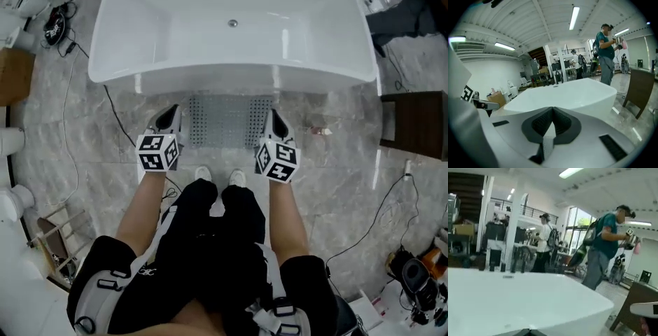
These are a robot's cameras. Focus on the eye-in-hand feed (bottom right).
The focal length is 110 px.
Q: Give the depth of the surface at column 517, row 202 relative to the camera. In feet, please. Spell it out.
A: Ten feet
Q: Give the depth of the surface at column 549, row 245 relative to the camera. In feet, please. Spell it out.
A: Eight feet
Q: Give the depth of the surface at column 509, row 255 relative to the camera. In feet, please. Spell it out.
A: Ten feet
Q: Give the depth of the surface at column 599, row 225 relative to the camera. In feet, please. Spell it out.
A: Five feet
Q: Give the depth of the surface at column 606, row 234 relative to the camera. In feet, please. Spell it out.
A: Four feet
